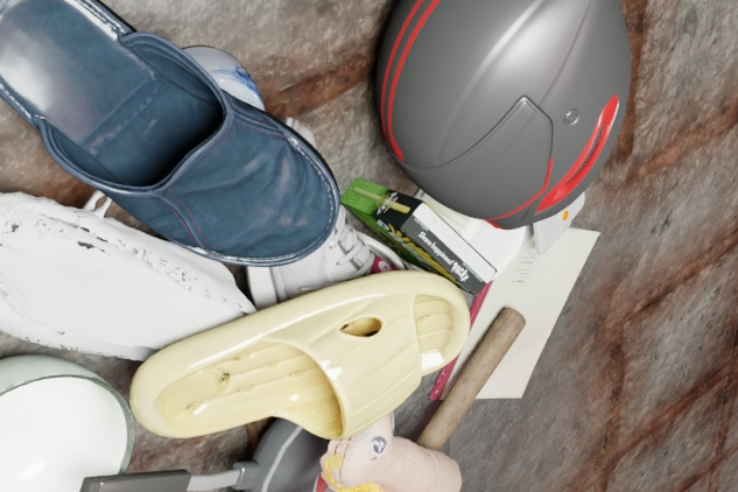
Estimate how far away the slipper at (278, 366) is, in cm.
76.4
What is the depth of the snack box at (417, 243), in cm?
83.0
